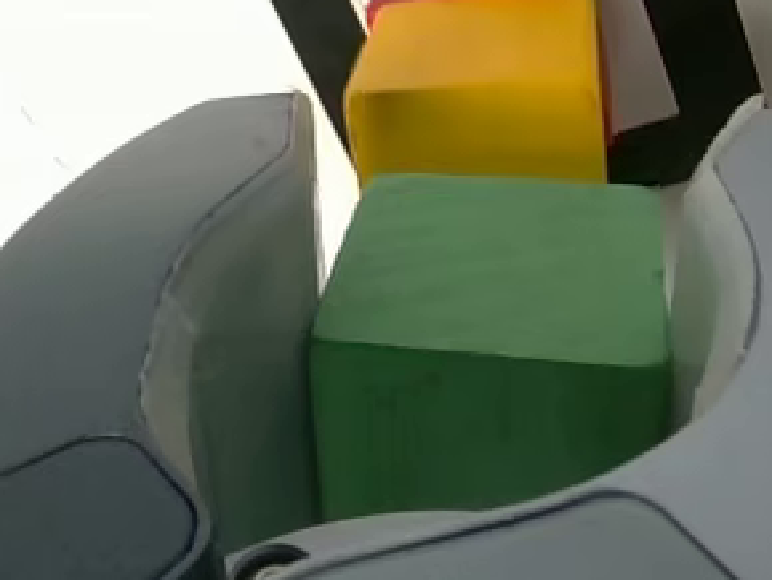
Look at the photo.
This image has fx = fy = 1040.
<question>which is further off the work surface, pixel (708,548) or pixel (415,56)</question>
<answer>pixel (708,548)</answer>
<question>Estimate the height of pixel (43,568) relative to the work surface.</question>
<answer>18.8 cm</answer>
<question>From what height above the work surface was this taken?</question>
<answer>22.7 cm</answer>
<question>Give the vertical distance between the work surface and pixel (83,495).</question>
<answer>18.3 cm</answer>
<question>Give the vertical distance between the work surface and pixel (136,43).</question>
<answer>0.0 cm</answer>
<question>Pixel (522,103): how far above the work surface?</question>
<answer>7.7 cm</answer>
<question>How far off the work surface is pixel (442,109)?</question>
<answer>7.7 cm</answer>
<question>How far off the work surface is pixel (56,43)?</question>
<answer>0.0 cm</answer>
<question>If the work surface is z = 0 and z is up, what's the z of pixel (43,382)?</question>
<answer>17.3 cm</answer>
